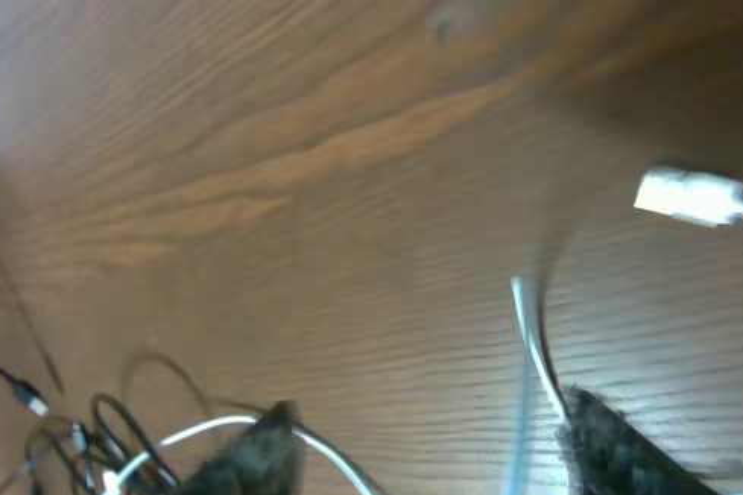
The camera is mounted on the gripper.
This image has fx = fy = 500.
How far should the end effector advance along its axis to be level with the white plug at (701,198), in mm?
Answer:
83 mm in the pointing direction.
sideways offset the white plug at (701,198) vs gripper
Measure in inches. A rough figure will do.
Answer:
That's 4 in to the right.
